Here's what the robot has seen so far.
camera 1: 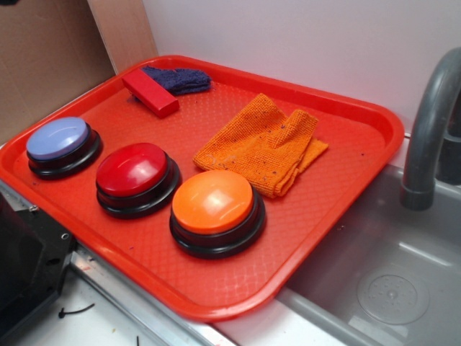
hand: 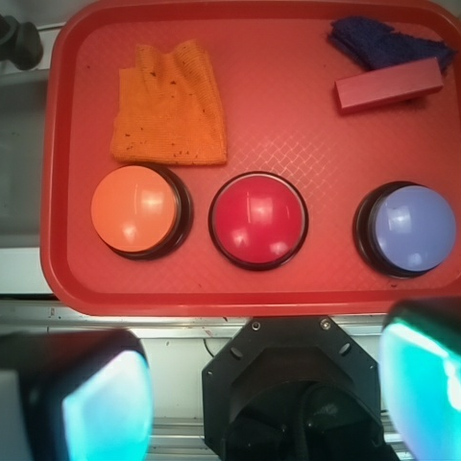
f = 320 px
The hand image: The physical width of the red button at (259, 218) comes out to 3 inches.
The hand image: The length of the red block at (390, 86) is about 4 inches.
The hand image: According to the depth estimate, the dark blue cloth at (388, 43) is 12 inches from the camera.
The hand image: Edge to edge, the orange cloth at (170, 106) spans 4 inches.
